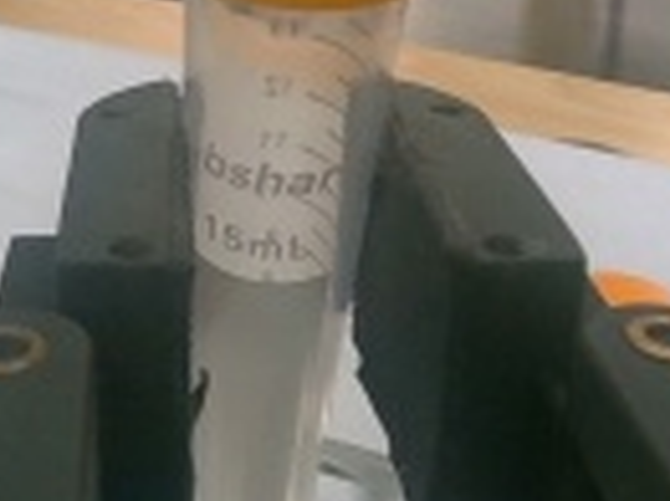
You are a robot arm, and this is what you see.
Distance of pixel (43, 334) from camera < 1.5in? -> no
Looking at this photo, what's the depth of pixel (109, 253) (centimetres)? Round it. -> 7cm
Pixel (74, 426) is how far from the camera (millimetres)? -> 62mm
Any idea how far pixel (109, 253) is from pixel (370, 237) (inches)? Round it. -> 1in
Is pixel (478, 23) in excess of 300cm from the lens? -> no
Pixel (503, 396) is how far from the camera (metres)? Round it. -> 0.08m
